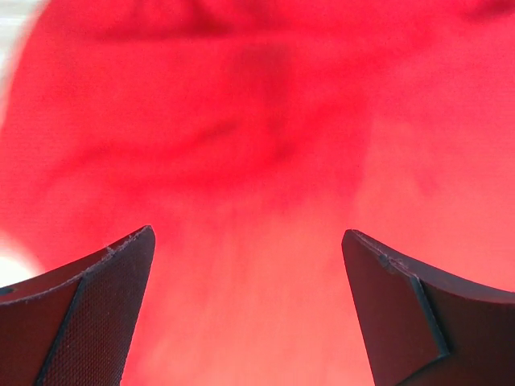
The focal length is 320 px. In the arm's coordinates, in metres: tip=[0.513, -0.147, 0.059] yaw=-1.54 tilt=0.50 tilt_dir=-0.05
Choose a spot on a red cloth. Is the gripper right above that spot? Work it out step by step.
Red cloth: pixel (228, 125)
Where the gripper would land: (248, 198)
Offset right in the image ≈ -0.011 m
Offset up in the image ≈ 0.043 m
Image right, in the arm's axes = (cos(yaw), sin(yaw)) = (cos(-1.54), sin(-1.54)) = (0.031, -1.000)
Image up, in the arm's axes = (-sin(yaw), cos(yaw)) = (1.000, 0.031)
Move = offset right × image right + offset up × image up = -0.011 × (0.031, -1.000) + 0.043 × (1.000, 0.031) = (0.043, 0.012) m
Target = tip + move = (0.513, -0.147) + (0.043, 0.012) = (0.556, -0.135) m
Length of the move = √(0.043² + 0.012²) = 0.045 m
Lined up (within 0.02 m)? 0.045 ≥ 0.02, so no
